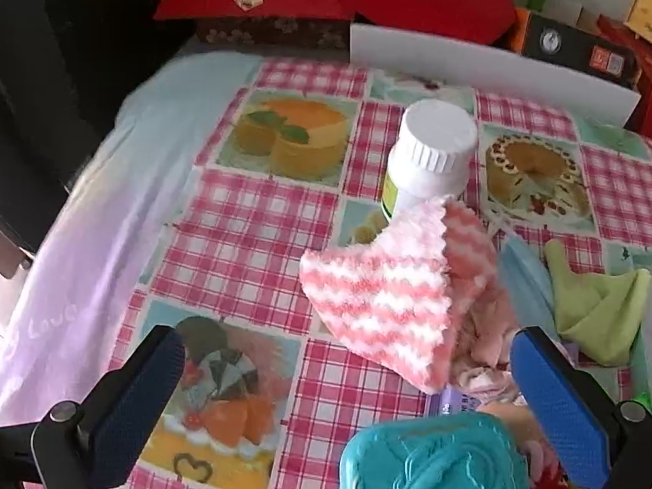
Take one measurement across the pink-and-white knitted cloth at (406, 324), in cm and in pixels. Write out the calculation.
Real size ≈ 10.3 cm
Opposite edges: (350, 349), (500, 285)
Size in pixels = √((500 − 350)² + (349 − 285)²) = 163 px
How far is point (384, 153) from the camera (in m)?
0.345
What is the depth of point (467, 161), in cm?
22.9
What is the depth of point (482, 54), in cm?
41.5
